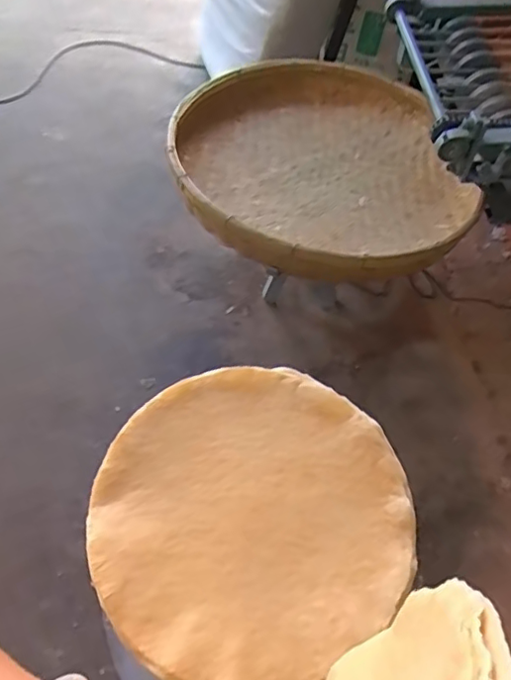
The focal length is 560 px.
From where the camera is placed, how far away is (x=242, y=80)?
145.8 cm

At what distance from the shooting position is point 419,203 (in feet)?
4.701

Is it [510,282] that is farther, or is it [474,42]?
[510,282]

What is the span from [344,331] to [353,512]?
101.7cm

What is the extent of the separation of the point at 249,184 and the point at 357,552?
1018 millimetres

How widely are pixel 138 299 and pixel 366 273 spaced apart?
790 millimetres

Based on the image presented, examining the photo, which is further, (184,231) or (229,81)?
(184,231)

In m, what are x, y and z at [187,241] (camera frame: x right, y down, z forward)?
(-0.209, -0.305, 1.724)

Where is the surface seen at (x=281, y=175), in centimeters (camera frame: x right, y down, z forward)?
(6.8, -42.7, 145.1)

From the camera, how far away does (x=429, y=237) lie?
1.367 metres

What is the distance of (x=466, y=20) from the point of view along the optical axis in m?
1.412

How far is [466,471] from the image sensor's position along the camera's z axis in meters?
1.471

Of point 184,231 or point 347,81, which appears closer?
point 347,81

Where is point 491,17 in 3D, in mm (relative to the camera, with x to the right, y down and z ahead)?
(603, -824, 1422)

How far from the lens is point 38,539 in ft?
4.303

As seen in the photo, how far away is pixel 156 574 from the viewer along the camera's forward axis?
60.4cm

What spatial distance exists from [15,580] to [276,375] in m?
0.944

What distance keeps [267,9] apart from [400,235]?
987 millimetres

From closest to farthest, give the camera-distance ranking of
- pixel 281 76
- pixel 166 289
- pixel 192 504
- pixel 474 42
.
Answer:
pixel 192 504, pixel 474 42, pixel 281 76, pixel 166 289

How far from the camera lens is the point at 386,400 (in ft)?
5.144

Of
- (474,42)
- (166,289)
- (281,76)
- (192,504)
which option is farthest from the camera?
(166,289)

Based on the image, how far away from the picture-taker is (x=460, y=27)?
4.588 ft

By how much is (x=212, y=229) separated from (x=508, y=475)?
98.9 cm
